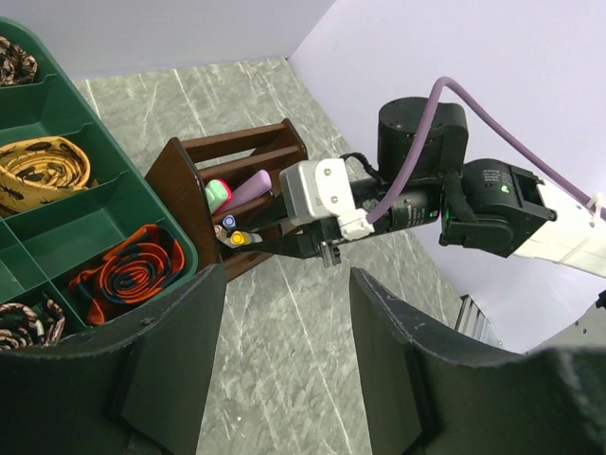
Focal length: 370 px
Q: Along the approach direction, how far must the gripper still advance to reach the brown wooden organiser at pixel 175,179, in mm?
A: 185 millimeters
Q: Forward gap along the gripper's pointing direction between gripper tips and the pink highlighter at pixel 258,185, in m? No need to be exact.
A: 0.22 meters
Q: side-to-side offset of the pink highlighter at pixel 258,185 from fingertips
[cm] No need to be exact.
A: Left 5 centimeters
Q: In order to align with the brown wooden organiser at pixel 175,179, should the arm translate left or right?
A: Left
